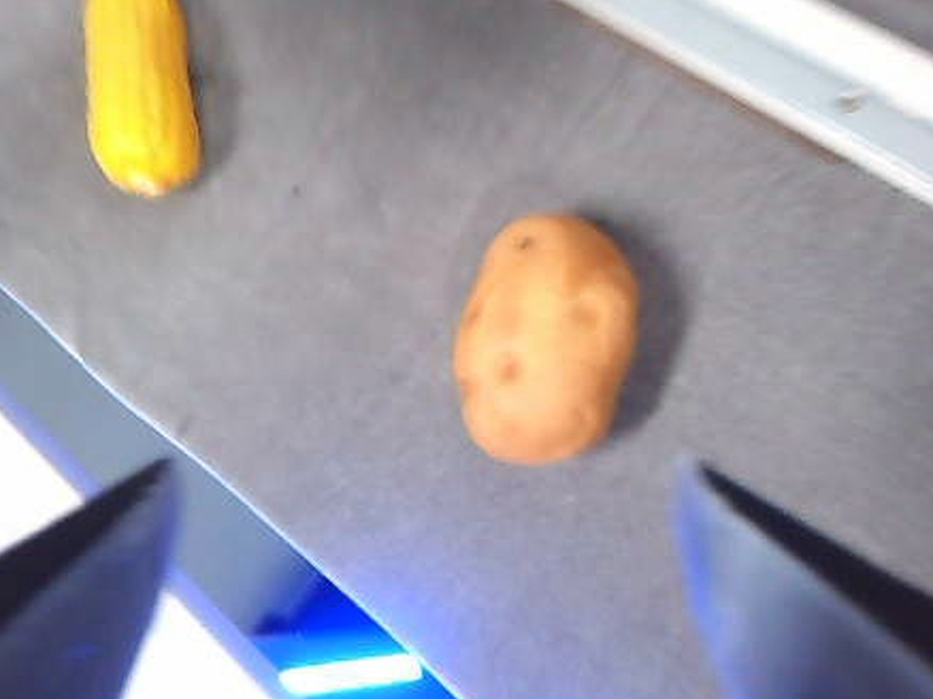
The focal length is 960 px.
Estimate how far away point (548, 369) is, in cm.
32.3
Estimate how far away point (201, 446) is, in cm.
42.5
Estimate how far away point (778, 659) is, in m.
0.095
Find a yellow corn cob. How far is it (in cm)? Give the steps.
Position in the image: (141, 64)
Endpoints: (86, 73), (187, 60)
Span in the image = sqrt((187 - 86)**2 + (73 - 60)**2) = 102 px
Real span ~ 4.6 cm
Depth = focal length * real span / span in the image = 960 * 4.6 / 102 = 43.3 cm
